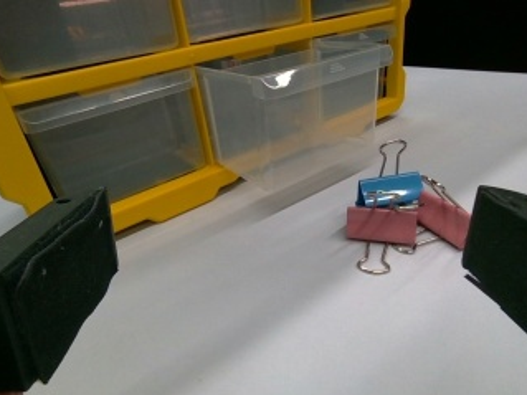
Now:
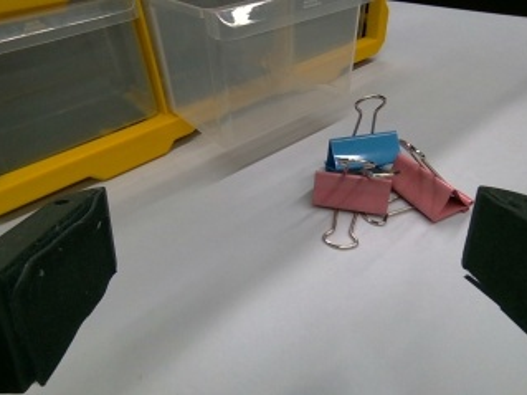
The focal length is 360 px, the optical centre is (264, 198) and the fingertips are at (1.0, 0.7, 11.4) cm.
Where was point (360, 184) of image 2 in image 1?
[388, 217]
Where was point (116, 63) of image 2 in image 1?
[173, 124]
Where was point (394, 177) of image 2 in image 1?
[419, 210]
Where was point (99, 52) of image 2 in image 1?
[155, 118]
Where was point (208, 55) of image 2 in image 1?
[254, 112]
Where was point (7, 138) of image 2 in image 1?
[83, 186]
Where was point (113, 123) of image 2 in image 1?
[166, 174]
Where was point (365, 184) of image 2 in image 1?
[393, 216]
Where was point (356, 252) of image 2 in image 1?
[388, 276]
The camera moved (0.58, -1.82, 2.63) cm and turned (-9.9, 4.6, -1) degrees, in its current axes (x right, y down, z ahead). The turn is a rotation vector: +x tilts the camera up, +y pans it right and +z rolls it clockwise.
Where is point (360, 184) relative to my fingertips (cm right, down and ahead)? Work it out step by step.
Match in image 1: (388, 217)
Lens distortion: small
Corrected for the turn = (388, 217) rotated by (9.9, -4.6, 1) degrees = (357, 157)
Parallax in y = 157 − 184 = -27 px
Pixels from centre = 157 − 198 = -41 px
Depth = (focal length × move down − pixels from centre × move ahead) / parallax = (360 × (-1.82) − (-41) × 2.63) / (-27) = (-655.2 − (-107.83)) / (-27) = -547.37 / (-27) = 20.3 cm
Right of the camera = (x − centre x) × depth / focal length = (360 − 264) × 20.3 / 360 = 5.4 cm
Down from the camera = (y − centre y) × depth / focal length = (184 − 198) × 20.3 / 360 = -0.8 cm
Offset = (right, down, depth) − fingertips = (5.4, -0.8, 20.3) − (1.0, 0.7, 11.4) = (4.4, -1.5, 8.9) cm
Between the fingers? no
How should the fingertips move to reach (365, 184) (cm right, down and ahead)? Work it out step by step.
Match in image 1: (393, 216)
Lens distortion: small
Corrected for the turn = (393, 216) rotated by (9.9, -4.6, 1) degrees = (362, 156)
Parallax in y = 156 − 184 = -28 px
Pixels from centre = 156 − 198 = -42 px
Depth = (focal length × move down − pixels from centre × move ahead) / parallax = (360 × (-1.82) − (-42) × 2.63) / (-28) = (-655.2 − (-110.46)) / (-28) = -544.74 / (-28) = 19.5 cm
Right of the camera = (x − centre x) × depth / focal length = (365 − 264) × 19.5 / 360 = 5.5 cm
Down from the camera = (y − centre y) × depth / focal length = (184 − 198) × 19.5 / 360 = -0.8 cm
Offset = (right, down, depth) − fingertips = (5.5, -0.8, 19.5) − (1.0, 0.7, 11.4) = (4.5, -1.5, 8.1) cm
Between the fingers? no
